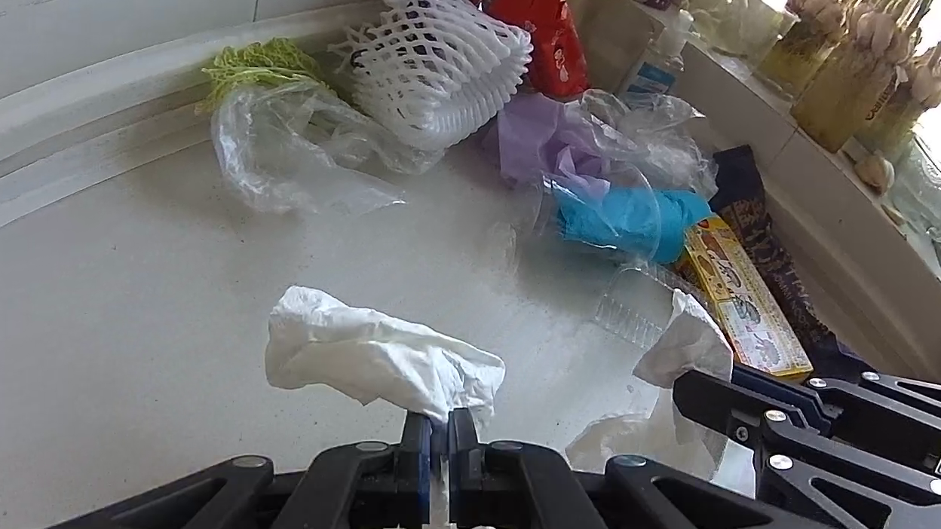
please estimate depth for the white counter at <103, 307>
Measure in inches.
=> roughly 8.5 inches
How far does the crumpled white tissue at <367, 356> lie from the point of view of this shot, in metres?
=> roughly 0.135 metres
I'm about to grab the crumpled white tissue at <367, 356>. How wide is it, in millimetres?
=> roughly 22 millimetres
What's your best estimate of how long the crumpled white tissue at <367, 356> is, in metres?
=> roughly 0.063 metres
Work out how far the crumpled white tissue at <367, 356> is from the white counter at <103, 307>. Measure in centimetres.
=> roughly 15.1 centimetres
